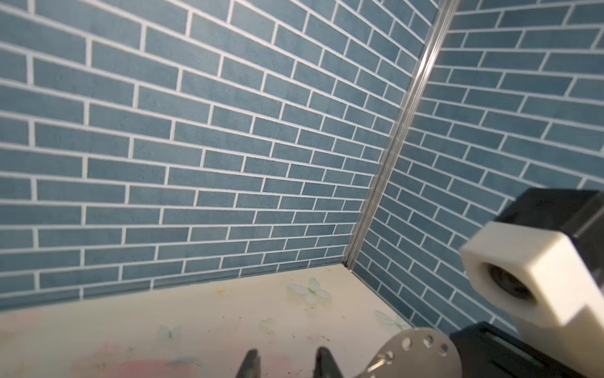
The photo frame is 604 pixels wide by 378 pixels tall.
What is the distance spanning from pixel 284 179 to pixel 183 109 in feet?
0.93

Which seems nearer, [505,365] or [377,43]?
[505,365]

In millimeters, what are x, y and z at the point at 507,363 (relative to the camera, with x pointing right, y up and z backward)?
(95, -75, -125)

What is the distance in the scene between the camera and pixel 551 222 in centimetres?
8.6

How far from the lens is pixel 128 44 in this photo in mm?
402

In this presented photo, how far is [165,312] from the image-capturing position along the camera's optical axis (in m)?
0.50

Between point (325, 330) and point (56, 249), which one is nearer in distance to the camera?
point (56, 249)

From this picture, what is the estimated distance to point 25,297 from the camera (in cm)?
42.8

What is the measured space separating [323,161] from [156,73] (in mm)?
435

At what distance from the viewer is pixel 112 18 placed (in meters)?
0.38

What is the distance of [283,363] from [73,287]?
0.42 metres

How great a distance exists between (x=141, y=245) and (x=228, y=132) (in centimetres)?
27.6

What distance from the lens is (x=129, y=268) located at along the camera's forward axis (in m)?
0.52

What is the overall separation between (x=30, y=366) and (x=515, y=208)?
0.57 meters

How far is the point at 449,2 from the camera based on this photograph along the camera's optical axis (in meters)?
0.76

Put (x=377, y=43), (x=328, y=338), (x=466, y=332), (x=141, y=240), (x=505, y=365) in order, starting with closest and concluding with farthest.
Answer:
(x=505, y=365) → (x=466, y=332) → (x=141, y=240) → (x=328, y=338) → (x=377, y=43)

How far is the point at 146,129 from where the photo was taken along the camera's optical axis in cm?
45.4

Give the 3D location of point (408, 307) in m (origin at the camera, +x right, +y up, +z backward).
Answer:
(0.320, -0.334, -0.805)

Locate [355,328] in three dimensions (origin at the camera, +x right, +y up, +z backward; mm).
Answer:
(129, -317, -640)

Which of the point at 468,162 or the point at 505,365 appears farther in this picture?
the point at 468,162

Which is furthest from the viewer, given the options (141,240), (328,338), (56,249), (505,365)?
(328,338)

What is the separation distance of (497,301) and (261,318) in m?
0.54

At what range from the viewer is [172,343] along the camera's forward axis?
444mm
